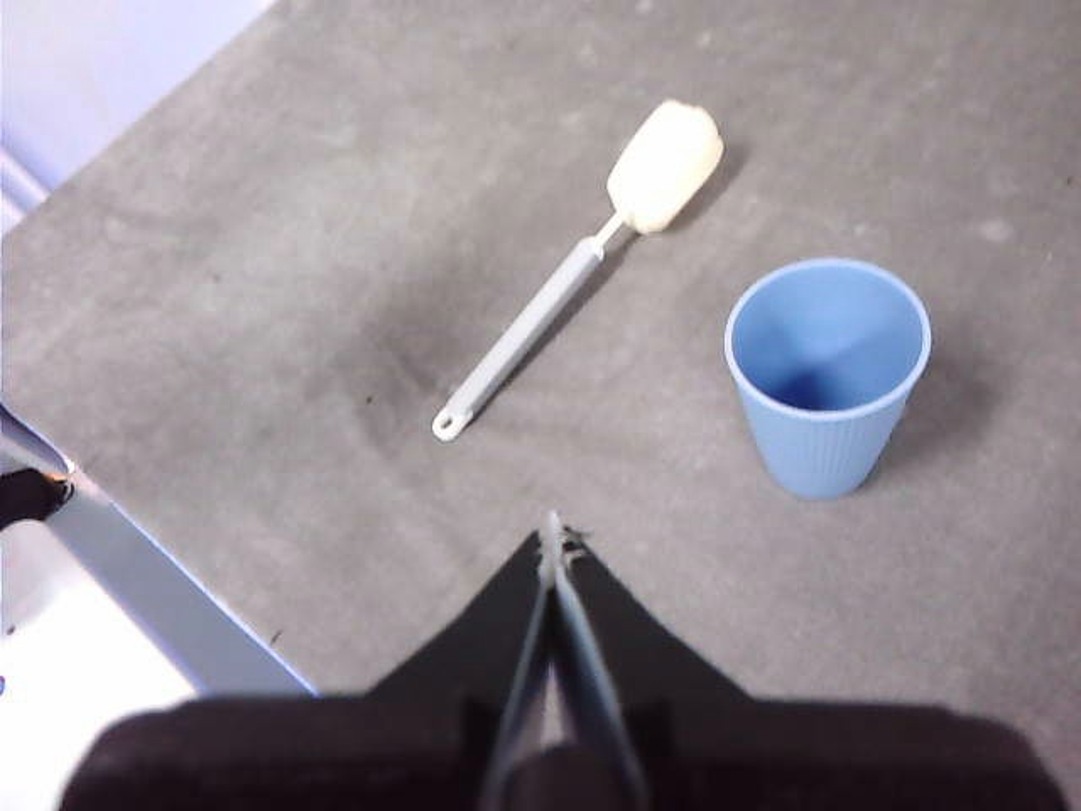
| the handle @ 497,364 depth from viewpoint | 49 centimetres |
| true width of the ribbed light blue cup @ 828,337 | 8 centimetres |
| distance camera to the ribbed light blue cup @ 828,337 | 38 centimetres |
